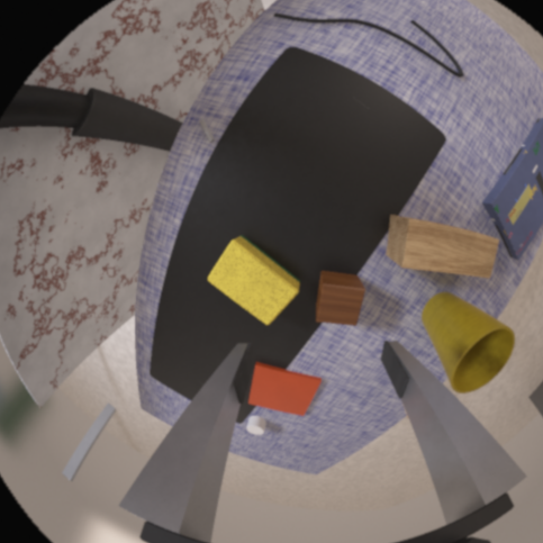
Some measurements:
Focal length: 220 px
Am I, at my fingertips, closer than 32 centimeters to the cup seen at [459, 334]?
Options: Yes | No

Yes

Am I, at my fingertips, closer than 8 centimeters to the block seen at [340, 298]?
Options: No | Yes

No

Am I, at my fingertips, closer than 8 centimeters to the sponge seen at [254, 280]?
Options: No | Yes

No

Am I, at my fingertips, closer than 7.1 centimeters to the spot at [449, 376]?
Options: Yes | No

No

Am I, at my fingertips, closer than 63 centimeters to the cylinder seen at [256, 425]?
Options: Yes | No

Yes

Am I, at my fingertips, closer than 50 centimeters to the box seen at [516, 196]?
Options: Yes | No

Yes

